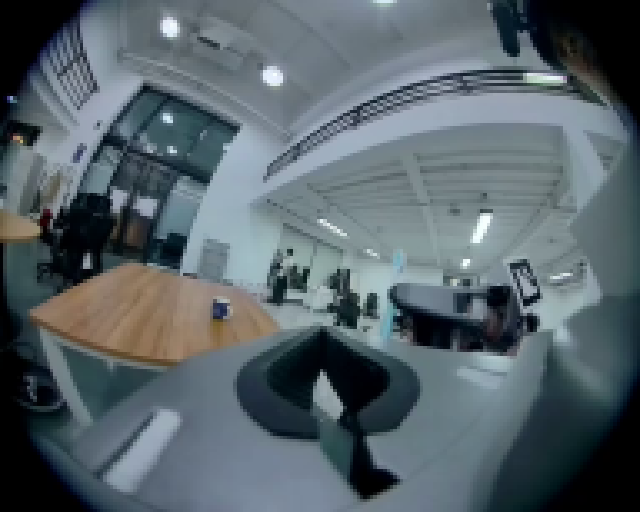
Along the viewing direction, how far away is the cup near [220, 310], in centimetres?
60
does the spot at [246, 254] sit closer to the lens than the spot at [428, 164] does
No.
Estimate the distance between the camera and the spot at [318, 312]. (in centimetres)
480
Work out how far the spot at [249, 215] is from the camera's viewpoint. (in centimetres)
400
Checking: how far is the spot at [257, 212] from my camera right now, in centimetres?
415
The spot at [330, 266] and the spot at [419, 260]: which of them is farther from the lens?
spot at [330, 266]
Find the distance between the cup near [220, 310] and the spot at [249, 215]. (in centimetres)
397
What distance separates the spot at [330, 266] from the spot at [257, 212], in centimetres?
372
